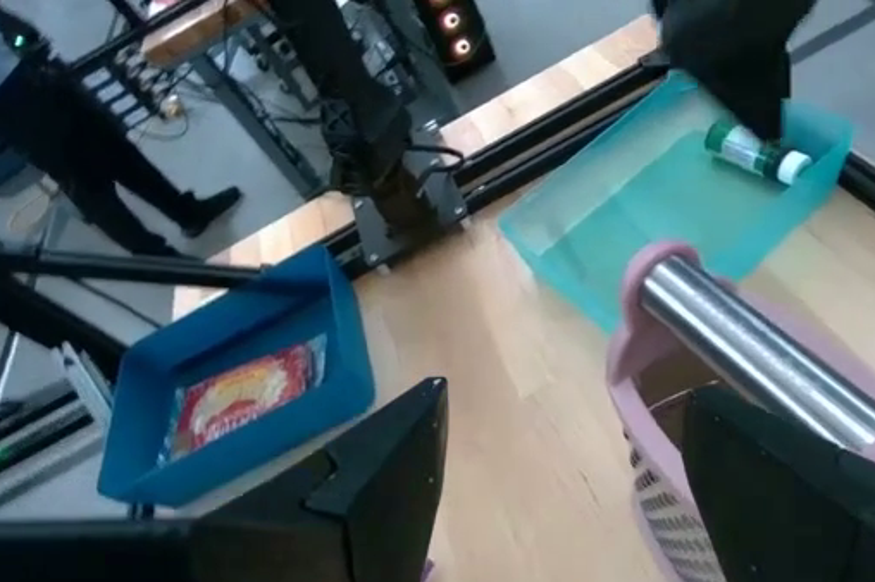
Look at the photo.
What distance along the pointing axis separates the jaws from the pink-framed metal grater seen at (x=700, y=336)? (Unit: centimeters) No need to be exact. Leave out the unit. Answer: 8
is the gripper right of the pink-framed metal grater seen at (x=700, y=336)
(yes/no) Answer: No
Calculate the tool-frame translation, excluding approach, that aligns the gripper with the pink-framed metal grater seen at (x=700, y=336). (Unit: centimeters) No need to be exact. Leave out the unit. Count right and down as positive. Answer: (5, 2)
